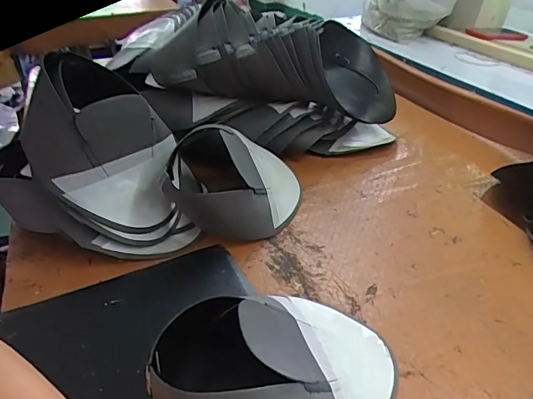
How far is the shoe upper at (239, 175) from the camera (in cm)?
62.9
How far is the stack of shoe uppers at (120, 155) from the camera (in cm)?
56.7
